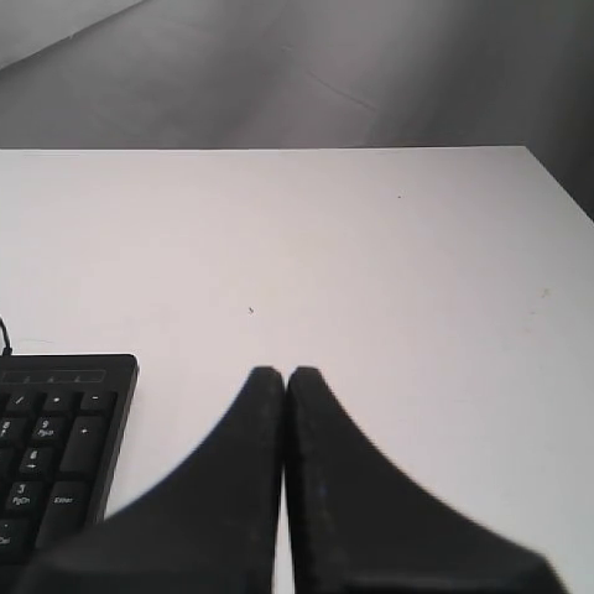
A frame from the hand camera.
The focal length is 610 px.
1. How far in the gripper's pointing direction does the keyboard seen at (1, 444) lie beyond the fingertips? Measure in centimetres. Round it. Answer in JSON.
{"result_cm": 16}
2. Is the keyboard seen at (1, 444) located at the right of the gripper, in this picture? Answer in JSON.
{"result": false}
